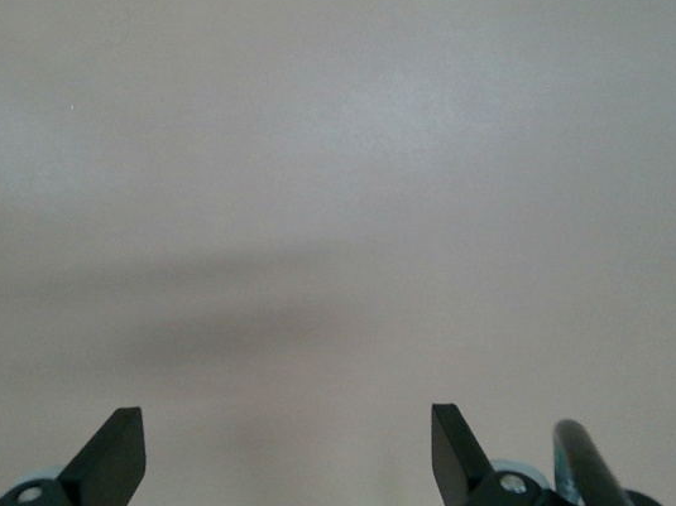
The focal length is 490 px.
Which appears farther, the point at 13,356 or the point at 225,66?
the point at 13,356

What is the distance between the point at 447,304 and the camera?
2.140 feet

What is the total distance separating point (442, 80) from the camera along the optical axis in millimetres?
608

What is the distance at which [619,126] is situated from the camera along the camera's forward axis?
0.616m

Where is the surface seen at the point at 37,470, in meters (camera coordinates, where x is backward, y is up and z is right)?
(-0.692, -0.313, -0.433)

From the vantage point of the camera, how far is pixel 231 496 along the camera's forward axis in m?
0.697

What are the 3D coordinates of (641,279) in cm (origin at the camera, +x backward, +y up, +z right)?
(-64.6, -3.4, 39.3)

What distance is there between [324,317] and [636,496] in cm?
55.6

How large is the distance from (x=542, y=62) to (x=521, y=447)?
0.508 metres

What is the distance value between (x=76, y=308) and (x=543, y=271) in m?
0.627

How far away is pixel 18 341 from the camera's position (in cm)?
66.3

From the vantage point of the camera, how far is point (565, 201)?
24.83 inches

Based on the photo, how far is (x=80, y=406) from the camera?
0.678m

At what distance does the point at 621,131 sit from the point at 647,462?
44.8 cm

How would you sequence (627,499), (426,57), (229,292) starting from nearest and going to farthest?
(627,499) → (426,57) → (229,292)

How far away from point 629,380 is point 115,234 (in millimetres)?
713

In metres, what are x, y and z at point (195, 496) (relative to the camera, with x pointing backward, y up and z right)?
(-0.697, -0.347, -0.204)

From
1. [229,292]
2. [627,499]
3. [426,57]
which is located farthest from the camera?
[229,292]

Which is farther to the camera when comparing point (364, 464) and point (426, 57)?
point (364, 464)

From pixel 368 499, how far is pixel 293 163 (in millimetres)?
477

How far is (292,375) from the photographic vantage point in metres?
0.669

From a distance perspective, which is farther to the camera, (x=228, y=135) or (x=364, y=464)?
(x=364, y=464)

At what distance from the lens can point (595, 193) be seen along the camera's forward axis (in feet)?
2.064
